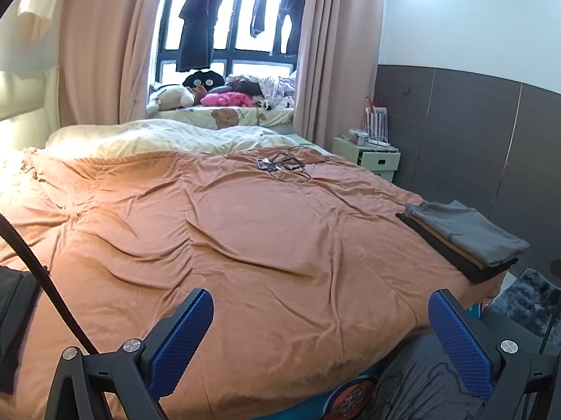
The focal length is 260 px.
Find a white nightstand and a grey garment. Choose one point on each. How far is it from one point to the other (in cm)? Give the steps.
White nightstand: pixel (380, 161), depth ≈ 186.6 cm
Grey garment: pixel (467, 229), depth ≈ 66.1 cm
Gap in the image plane ≈ 43.1 cm
Depth gap = 186.6 − 66.1 = 120.5 cm
Total distance = √(gap in the image plane² + depth gap²) = √(43.1² + 120.5²) = 128.0 cm
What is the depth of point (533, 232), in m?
1.113
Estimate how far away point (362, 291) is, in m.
0.477
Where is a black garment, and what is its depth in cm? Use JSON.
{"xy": [198, 13], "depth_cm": 147.8}
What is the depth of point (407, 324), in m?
0.414
